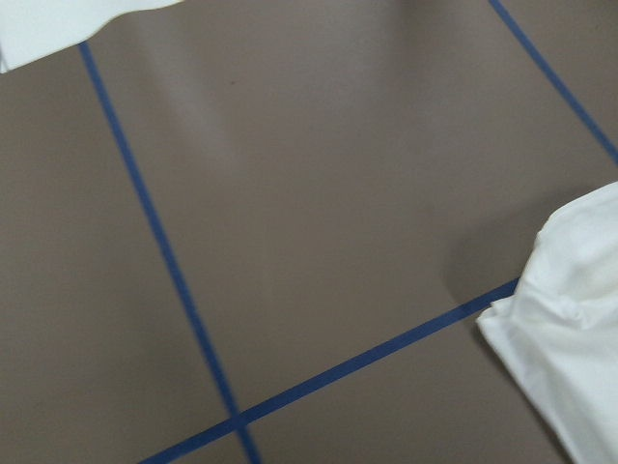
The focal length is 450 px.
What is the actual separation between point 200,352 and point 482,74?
0.372 m

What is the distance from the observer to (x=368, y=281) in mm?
401

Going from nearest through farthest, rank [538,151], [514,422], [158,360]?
[514,422] → [158,360] → [538,151]

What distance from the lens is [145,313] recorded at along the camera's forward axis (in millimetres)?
395

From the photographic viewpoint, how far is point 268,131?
45.0 centimetres

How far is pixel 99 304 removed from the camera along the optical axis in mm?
402

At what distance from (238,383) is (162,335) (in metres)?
0.078

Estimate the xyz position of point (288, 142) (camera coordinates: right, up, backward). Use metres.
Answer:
(-0.021, 0.091, -0.444)

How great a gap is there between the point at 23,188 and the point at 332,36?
1.143 feet

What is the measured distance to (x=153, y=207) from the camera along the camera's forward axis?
438 mm

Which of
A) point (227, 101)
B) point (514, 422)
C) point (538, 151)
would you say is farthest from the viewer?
point (227, 101)

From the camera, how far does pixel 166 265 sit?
1.346ft

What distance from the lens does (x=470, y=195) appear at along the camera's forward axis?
41.1cm

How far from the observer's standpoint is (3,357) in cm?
39.6

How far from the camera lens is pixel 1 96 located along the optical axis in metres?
0.469

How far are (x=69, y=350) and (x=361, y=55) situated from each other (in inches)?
15.58

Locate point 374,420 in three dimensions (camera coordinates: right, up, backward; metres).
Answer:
(0.051, -0.147, -0.357)

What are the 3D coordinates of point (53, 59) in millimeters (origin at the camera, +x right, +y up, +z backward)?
(-273, 187, -478)

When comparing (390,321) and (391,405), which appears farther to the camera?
(390,321)

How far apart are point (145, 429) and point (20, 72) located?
1.278ft

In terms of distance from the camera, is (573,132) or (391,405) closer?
(391,405)

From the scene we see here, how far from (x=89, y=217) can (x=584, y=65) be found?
1.636 feet

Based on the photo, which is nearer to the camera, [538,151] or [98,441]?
[98,441]
